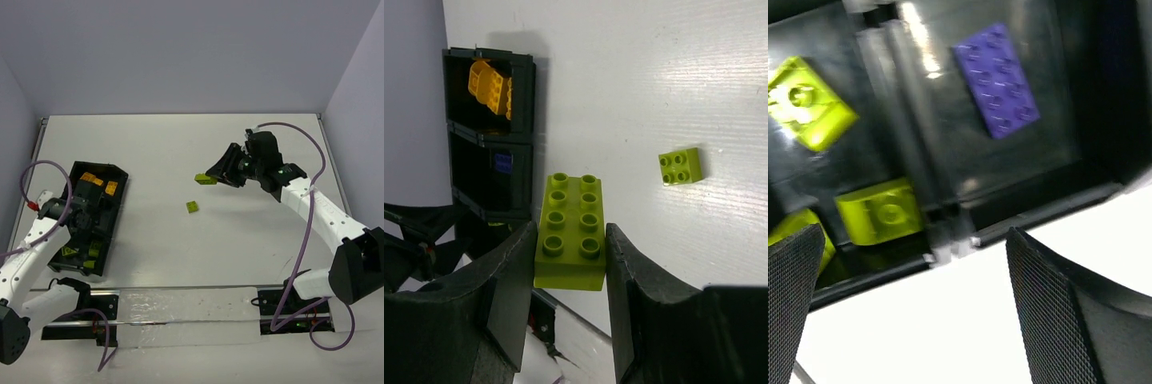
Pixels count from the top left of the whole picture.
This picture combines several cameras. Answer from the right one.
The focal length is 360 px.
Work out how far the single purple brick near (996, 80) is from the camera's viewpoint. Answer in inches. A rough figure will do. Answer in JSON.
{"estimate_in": 9}
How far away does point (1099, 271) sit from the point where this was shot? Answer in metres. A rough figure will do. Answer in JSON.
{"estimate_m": 0.30}
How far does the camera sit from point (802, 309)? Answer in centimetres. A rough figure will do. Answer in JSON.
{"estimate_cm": 12}
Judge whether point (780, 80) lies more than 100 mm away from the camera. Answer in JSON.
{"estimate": true}
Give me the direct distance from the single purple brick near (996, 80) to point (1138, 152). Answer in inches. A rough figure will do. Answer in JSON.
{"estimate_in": 4}
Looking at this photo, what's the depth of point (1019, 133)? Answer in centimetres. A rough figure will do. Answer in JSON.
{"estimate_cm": 24}
